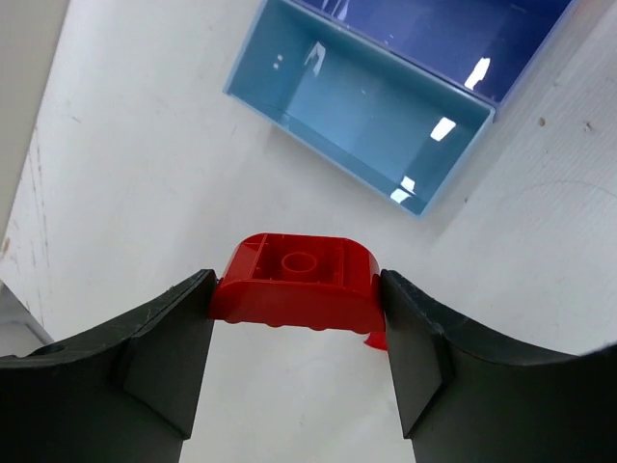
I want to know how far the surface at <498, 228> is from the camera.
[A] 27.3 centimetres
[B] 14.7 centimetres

A

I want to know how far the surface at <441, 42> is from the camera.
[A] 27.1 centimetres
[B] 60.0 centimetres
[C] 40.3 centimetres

A

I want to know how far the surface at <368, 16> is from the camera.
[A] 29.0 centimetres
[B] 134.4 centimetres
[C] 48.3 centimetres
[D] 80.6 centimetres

A

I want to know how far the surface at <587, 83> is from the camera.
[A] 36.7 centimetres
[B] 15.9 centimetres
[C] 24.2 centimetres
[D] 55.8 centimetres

C

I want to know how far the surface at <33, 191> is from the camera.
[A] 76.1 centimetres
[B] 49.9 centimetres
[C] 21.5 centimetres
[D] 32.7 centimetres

B

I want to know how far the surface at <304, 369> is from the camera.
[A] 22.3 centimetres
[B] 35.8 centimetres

B

